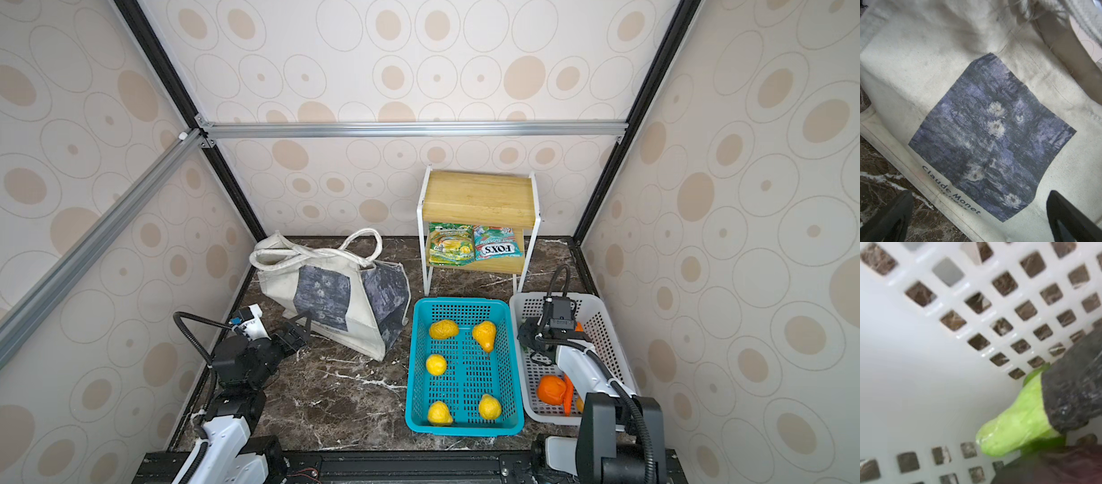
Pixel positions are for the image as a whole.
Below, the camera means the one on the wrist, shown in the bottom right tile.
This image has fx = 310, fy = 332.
Give me the range from the camera to pixel 1016,321. Roughly is fine. Around 12 centimetres.
What's the camera depth reading for pixel 1100,412? Roughly is fine. Maybe 11 centimetres.
Estimate the distance from the camera to pixel 1097,283. Roughly is fine. The depth is 12 centimetres.
